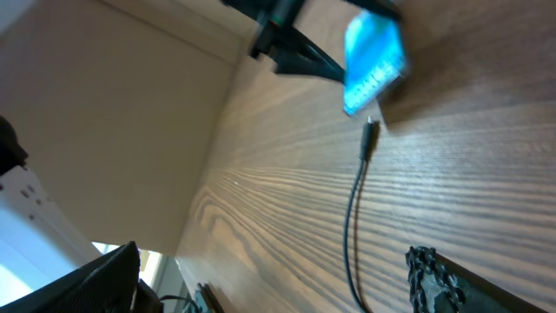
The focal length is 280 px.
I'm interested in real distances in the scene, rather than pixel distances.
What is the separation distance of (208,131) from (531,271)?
2.903 ft

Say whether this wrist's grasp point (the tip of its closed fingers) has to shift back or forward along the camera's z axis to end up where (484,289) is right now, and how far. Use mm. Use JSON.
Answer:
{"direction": "back", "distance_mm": 30}

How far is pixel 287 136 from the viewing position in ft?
1.394

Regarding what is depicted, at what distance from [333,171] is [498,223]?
0.520 ft

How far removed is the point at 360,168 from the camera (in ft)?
0.847

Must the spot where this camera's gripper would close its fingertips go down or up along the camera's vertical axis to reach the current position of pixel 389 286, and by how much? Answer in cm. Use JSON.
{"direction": "down", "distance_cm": 5.7}

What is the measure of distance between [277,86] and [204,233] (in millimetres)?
376

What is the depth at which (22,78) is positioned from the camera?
750mm

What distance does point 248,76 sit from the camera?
0.753 metres

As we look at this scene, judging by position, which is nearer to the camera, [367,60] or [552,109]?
[552,109]

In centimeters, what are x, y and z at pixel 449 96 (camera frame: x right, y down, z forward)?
(12.7, -4.3, 20.3)

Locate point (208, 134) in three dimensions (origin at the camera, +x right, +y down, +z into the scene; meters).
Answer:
(-0.223, -0.072, 0.937)

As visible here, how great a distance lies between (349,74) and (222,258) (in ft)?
1.276

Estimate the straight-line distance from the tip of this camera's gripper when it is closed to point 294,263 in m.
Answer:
0.230

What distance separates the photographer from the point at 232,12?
0.897 meters

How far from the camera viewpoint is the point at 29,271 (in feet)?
0.870

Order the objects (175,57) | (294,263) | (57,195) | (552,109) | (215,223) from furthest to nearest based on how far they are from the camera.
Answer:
(175,57) > (57,195) > (215,223) > (294,263) > (552,109)

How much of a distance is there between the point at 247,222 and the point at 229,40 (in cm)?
74.5

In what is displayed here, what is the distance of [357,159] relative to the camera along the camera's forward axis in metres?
0.270

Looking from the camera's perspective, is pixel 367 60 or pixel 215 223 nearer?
pixel 367 60

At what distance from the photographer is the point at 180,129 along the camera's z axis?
90.3 cm

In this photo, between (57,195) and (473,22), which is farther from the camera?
(57,195)

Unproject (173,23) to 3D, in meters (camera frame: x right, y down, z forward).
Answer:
(-0.333, -0.434, 0.914)

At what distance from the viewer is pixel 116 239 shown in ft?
2.662

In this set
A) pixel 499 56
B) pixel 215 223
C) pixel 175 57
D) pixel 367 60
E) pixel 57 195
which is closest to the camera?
pixel 499 56

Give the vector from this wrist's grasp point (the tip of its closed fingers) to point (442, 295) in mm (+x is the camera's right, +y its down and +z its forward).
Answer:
(47, 4, -17)

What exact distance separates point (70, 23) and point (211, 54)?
0.404m
